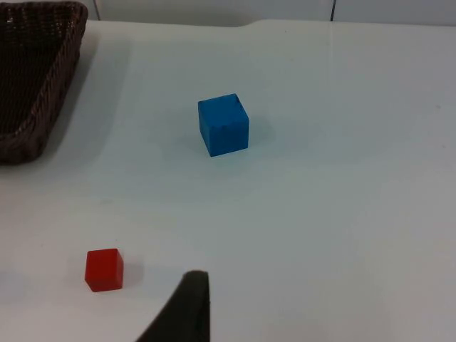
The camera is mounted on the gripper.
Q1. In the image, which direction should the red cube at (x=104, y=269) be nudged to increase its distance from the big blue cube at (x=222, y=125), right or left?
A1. left

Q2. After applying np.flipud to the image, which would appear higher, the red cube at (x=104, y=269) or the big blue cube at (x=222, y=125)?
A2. the red cube

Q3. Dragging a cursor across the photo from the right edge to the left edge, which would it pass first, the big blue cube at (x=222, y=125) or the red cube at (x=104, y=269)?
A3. the big blue cube

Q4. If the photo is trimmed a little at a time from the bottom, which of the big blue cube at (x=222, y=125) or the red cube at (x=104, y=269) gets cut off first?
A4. the red cube

